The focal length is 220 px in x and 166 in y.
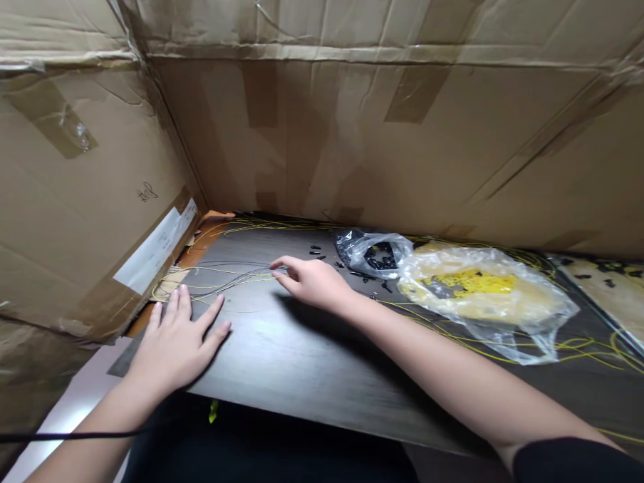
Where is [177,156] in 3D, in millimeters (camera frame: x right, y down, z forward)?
(-291, -227, 406)

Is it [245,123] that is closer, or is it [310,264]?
[310,264]

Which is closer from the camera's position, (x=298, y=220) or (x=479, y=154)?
(x=479, y=154)

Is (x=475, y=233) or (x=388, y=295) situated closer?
(x=388, y=295)

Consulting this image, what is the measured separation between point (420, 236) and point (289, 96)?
485mm

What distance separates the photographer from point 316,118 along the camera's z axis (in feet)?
1.243

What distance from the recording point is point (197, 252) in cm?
49.2

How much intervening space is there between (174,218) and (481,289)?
625 mm

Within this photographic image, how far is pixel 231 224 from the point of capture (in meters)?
0.557

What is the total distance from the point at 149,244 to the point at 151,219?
0.057m

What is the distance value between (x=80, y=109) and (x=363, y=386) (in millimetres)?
556

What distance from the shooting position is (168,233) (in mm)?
398

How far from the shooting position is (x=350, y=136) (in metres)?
0.398

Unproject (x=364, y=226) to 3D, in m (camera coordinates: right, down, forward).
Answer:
(0.104, -0.052, 0.603)

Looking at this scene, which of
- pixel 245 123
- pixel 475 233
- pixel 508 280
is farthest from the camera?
pixel 475 233

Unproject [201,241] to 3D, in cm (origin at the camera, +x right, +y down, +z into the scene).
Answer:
(-29.7, 0.0, 51.4)

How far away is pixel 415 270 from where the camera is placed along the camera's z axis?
1.552 feet

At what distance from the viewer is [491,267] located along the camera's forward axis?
1.645 feet

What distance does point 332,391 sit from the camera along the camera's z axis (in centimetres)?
29.7

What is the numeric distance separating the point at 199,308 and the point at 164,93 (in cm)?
48.4

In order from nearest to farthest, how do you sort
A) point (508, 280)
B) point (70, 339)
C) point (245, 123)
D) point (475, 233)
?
point (70, 339) < point (245, 123) < point (508, 280) < point (475, 233)

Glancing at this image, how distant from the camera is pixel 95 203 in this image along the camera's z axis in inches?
9.22

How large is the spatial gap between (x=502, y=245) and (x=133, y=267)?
0.774 metres
